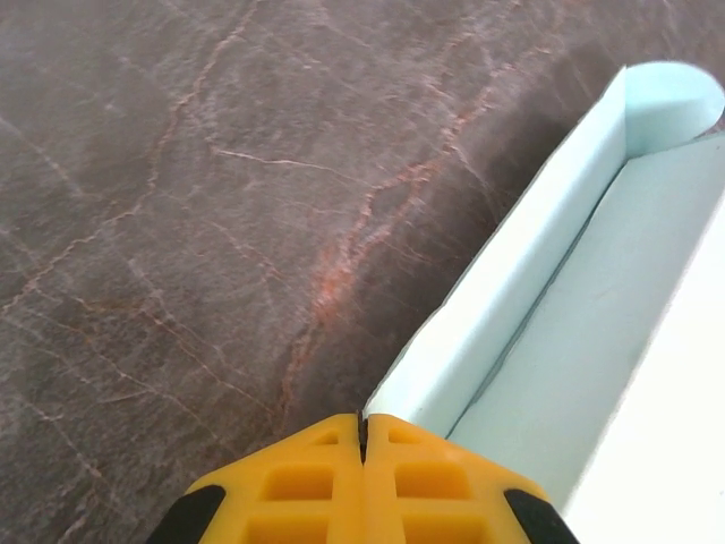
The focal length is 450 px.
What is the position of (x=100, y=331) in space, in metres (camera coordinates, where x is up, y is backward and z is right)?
(-0.012, -0.092, -0.053)

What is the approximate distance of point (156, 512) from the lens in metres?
0.093

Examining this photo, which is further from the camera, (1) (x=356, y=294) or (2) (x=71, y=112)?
(1) (x=356, y=294)

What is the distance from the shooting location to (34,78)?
91 millimetres

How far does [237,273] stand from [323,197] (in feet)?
0.099

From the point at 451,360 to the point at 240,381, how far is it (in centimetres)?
5.2

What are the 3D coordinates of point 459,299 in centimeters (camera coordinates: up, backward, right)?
(-0.7, -11.3, 2.6)

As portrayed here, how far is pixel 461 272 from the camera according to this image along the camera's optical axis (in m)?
0.134

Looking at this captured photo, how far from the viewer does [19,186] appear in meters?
0.088

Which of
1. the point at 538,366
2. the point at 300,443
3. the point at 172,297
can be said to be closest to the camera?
the point at 300,443

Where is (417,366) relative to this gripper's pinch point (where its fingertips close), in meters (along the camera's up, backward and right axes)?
(0.012, -0.012, 0.013)

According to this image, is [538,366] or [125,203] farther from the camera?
[538,366]

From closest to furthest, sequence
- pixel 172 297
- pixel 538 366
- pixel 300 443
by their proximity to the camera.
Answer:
1. pixel 300 443
2. pixel 172 297
3. pixel 538 366

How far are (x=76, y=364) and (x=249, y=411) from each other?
3.7cm

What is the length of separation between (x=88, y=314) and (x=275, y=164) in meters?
0.054

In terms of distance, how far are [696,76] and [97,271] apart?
189 mm

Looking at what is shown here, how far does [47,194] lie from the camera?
0.294ft

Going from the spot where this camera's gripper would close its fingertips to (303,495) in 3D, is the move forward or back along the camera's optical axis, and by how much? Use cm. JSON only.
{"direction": "back", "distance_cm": 2.2}

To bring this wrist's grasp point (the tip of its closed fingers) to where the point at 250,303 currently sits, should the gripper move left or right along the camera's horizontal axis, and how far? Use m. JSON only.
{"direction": "left", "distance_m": 0.026}

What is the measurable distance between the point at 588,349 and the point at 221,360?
0.091 metres

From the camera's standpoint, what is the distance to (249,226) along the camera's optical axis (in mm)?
107

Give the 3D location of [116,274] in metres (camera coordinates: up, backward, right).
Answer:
(0.000, -0.094, -0.051)

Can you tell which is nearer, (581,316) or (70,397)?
(70,397)

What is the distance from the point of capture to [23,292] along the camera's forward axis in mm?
86

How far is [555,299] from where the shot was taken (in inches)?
5.19

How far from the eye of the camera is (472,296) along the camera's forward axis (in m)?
0.116

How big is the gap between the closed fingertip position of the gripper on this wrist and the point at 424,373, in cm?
2.3
